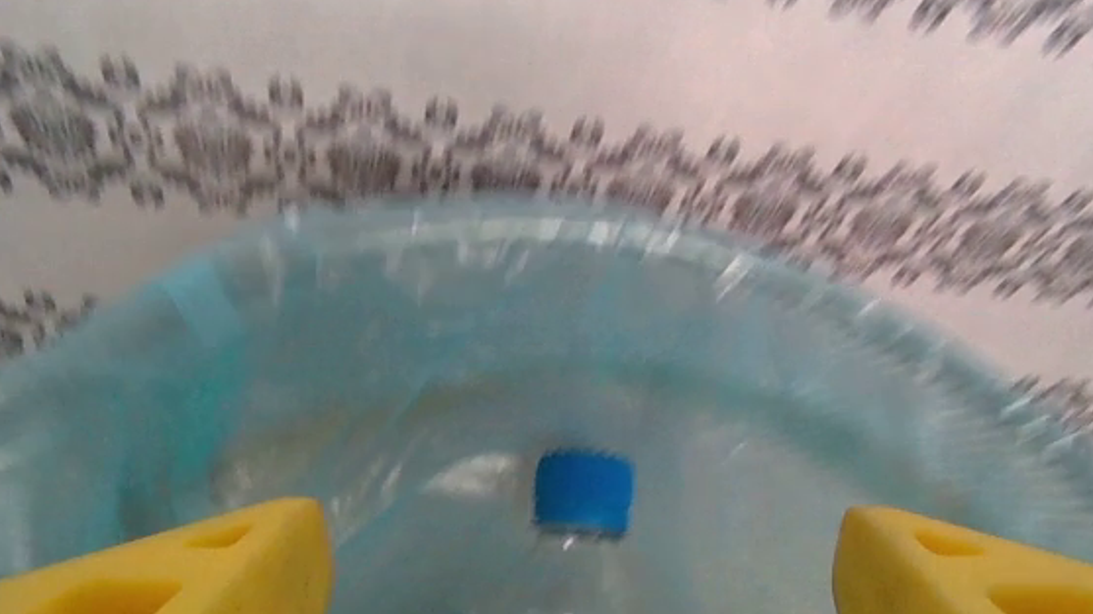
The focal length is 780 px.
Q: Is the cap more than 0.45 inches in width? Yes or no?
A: Yes
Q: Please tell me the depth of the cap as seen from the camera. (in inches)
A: ~8.8 inches
